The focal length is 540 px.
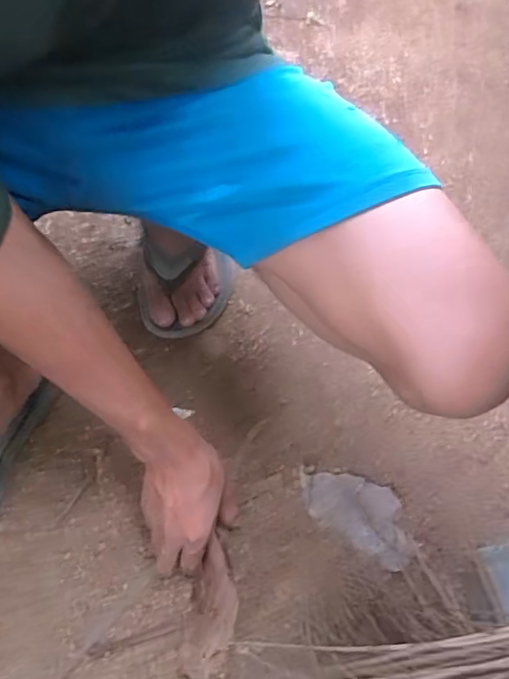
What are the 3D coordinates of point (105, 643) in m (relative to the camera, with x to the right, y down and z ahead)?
(-0.133, 0.273, 0.481)

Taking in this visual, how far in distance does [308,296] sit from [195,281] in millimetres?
260

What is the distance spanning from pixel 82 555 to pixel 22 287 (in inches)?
12.11

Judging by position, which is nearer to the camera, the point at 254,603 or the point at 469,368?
the point at 469,368

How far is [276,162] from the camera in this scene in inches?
14.41

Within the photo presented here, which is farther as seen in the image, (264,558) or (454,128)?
(454,128)

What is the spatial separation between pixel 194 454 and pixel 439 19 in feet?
2.482

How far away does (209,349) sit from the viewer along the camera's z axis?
60.9 centimetres

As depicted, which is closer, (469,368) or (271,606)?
(469,368)

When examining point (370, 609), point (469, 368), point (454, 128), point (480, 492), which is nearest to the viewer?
point (469, 368)

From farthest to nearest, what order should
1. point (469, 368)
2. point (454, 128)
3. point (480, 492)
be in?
point (454, 128)
point (480, 492)
point (469, 368)

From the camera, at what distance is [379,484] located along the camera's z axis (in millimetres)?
543

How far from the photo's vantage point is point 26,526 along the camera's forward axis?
528 mm

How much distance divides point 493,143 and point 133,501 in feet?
2.105

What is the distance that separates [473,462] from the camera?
1.799ft

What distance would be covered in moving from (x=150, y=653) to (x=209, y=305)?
1.145ft

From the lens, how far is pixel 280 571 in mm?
512

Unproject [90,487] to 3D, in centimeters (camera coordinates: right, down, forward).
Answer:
(-16.3, 14.9, 54.3)

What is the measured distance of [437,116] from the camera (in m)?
0.741

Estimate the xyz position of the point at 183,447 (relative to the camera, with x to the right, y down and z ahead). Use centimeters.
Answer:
(-5.7, 8.7, 43.3)

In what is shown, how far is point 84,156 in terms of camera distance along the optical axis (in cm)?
37.8

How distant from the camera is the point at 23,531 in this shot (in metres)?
0.526

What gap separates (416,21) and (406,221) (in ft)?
2.045
